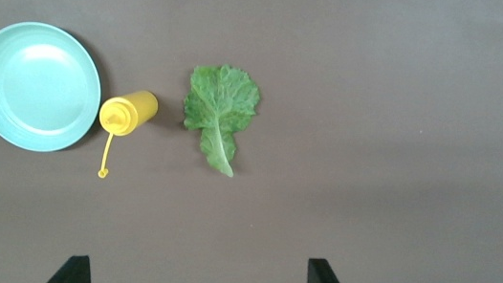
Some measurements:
Query: Does the straight-line distance between the gripper's fingertips and the leaf exceed 79 centimeters? Return JSON.
Result: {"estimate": false}
Query: Horizontal position check: is the leaf right or left of the yellow squeeze bottle in the image? Return JSON.
Result: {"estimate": "right"}
Query: Is advancing the gripper 19 centimeters too little to take its fingertips up to the yellow squeeze bottle? Return JSON.
Result: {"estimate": true}
